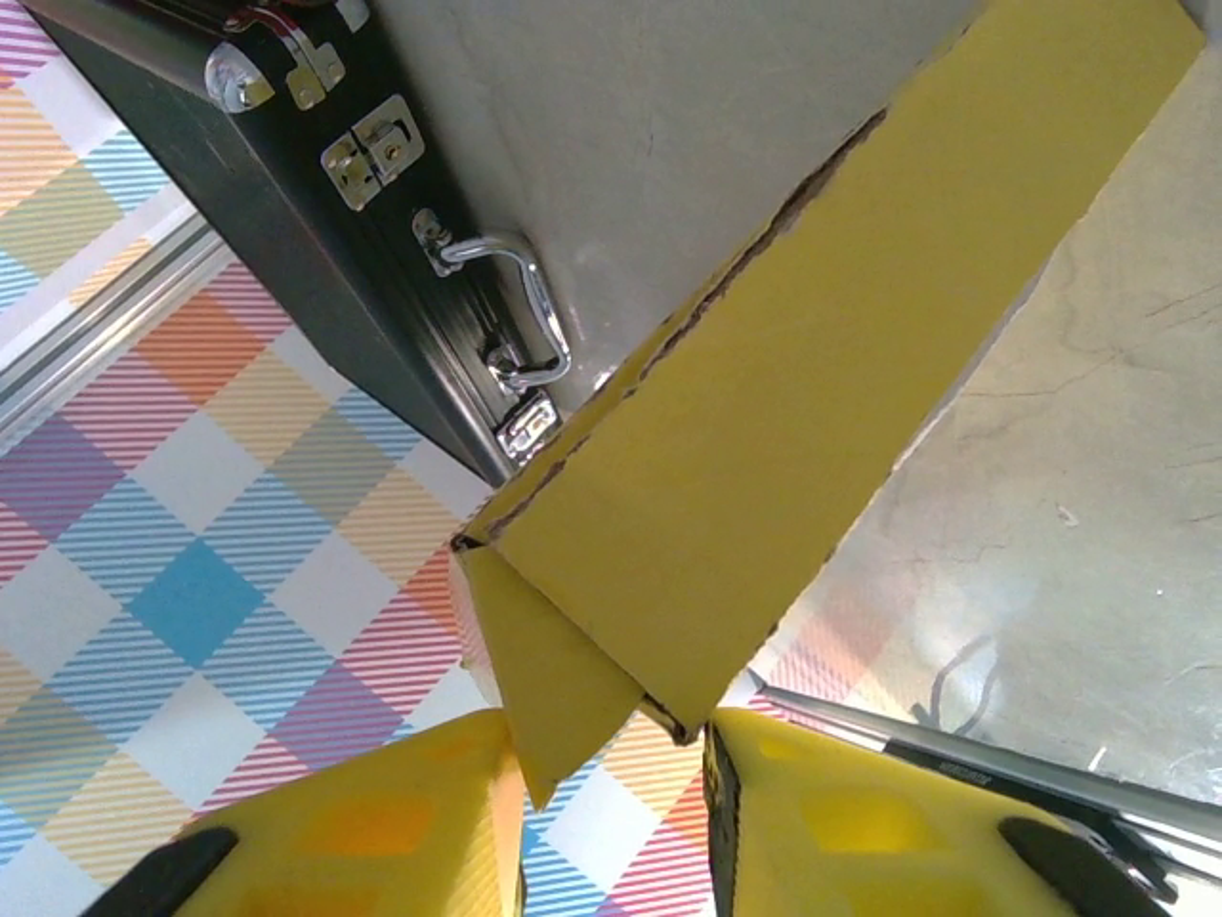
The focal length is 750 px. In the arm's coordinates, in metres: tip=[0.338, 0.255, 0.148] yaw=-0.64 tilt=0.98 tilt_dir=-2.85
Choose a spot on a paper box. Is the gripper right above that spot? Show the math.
Paper box: pixel (634, 564)
Spot straight below the gripper: (1129, 117)
Error right in the picture ≈ -0.010 m
Error up in the picture ≈ 0.017 m, ignoring height (the point only appears below the landing spot because of the viewpoint)
Picture right, in the arm's axes = (cos(yaw), sin(yaw)) = (cos(-0.64), sin(-0.64)) = (0.802, -0.597)
Picture up, in the arm's axes = (-sin(yaw), cos(yaw)) = (0.597, 0.802)
Move = error right × picture right + error up × picture up = -0.010 × (0.802, -0.597) + 0.017 × (0.597, 0.802) = (0.002, 0.020) m
New position = tip + move = (0.338, 0.255) + (0.002, 0.020) = (0.340, 0.275) m
Length of the move = √(0.002² + 0.020²) = 0.02010 m
Lined up (within 0.02 m)? 0.02010 ≥ 0.02, so no
